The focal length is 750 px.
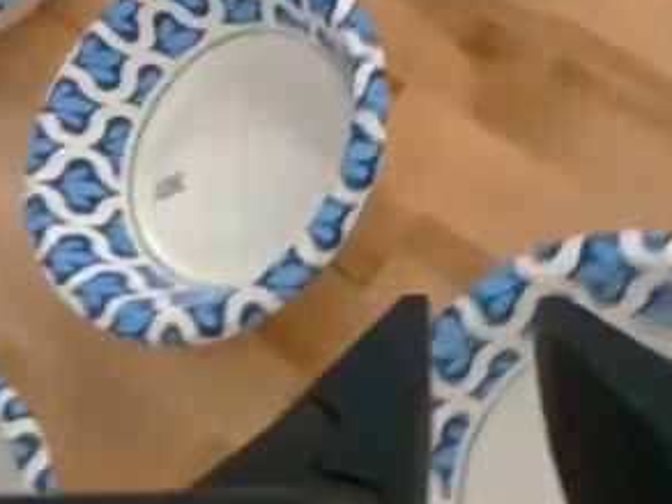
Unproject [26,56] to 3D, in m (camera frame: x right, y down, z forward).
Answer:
(-0.180, -0.116, 0.458)

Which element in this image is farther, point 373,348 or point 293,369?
point 293,369

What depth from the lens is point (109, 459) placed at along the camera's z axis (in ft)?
1.182

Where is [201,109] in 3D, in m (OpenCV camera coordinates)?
(-0.066, -0.071, 0.379)

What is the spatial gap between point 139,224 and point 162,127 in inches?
2.01

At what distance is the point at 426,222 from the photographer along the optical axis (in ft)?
1.043

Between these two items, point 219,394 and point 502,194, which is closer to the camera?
point 502,194

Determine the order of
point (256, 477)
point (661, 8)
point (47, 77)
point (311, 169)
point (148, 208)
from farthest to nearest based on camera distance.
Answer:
point (47, 77) > point (148, 208) > point (311, 169) > point (661, 8) > point (256, 477)

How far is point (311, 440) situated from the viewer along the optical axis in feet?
0.217

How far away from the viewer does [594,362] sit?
0.081 meters

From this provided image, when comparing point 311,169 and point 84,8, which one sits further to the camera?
point 84,8

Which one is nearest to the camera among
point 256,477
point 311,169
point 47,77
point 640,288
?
point 256,477

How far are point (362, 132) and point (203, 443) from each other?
0.153 metres

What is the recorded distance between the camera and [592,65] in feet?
0.984

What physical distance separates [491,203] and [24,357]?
24.8cm

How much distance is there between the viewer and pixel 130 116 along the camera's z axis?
38.8cm

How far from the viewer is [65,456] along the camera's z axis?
37.2cm

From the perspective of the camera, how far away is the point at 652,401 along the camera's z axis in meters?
0.072

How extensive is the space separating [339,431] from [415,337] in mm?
25

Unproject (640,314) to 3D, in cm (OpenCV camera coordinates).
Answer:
(10.6, 2.2, 25.1)

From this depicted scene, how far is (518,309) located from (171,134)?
21.0 centimetres

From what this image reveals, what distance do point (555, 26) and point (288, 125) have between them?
0.128 metres

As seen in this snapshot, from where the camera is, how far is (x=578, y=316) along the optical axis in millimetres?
96
